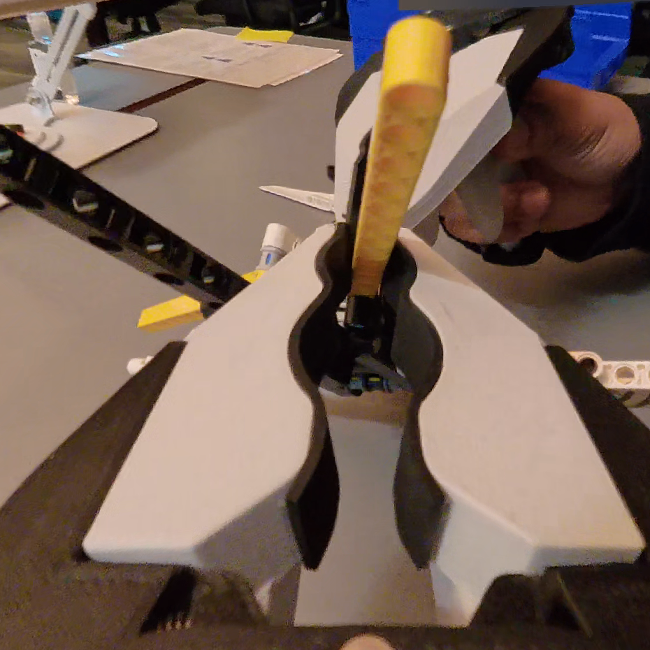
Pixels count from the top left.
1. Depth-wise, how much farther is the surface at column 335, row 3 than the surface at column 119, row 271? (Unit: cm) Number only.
235.9
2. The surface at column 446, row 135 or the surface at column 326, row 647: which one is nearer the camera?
surface at column 326, row 647
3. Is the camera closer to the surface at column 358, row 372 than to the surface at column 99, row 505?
no
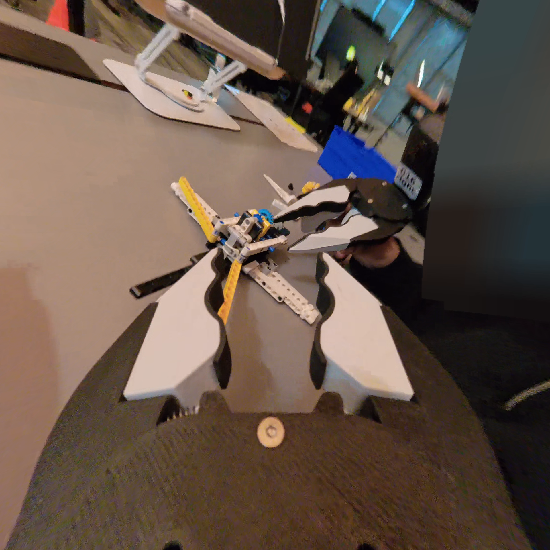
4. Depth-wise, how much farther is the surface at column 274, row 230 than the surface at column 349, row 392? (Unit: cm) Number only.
20.6
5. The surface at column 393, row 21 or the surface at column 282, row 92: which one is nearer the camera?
surface at column 282, row 92
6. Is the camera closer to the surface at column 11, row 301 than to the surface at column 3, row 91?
yes
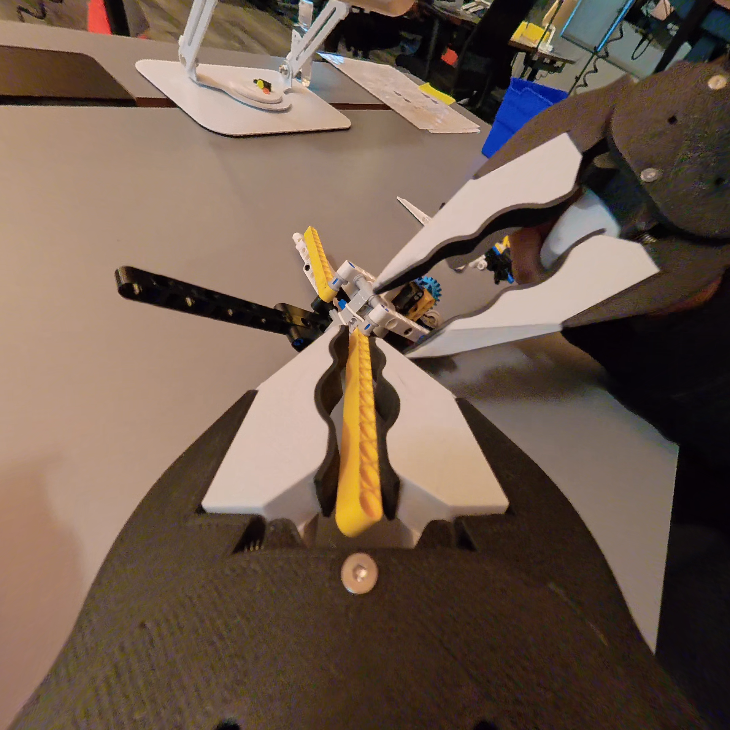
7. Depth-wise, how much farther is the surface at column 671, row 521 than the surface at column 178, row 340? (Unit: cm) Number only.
5.0
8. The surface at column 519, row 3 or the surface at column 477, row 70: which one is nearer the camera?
surface at column 519, row 3
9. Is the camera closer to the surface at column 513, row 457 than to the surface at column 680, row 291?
yes
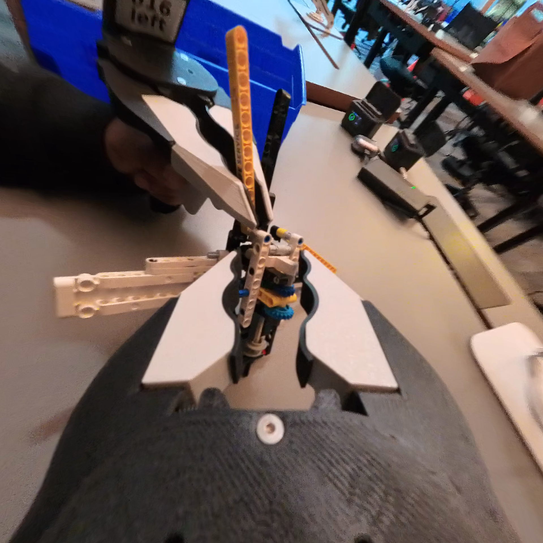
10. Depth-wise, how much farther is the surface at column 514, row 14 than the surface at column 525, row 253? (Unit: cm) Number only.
190.9
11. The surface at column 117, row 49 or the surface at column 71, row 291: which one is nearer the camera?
surface at column 71, row 291
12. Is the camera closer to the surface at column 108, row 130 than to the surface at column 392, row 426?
no
